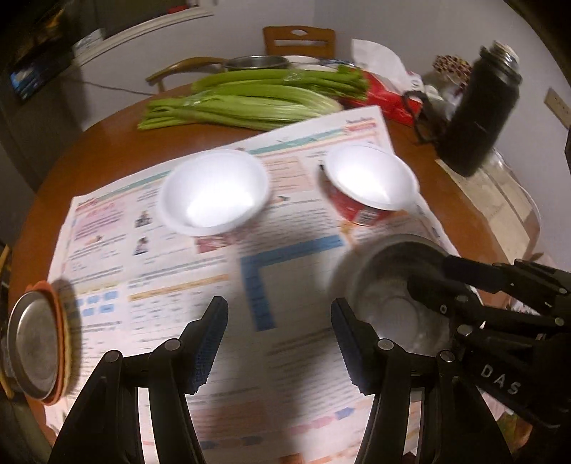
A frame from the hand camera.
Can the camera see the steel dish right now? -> Yes
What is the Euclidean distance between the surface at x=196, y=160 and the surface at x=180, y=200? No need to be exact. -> The estimated distance from the surface at x=180, y=200 to the surface at x=196, y=160 is 0.05 m.
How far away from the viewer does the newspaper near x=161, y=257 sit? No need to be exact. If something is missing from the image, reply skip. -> The estimated depth of the newspaper near x=161, y=257 from the camera is 0.21 m.
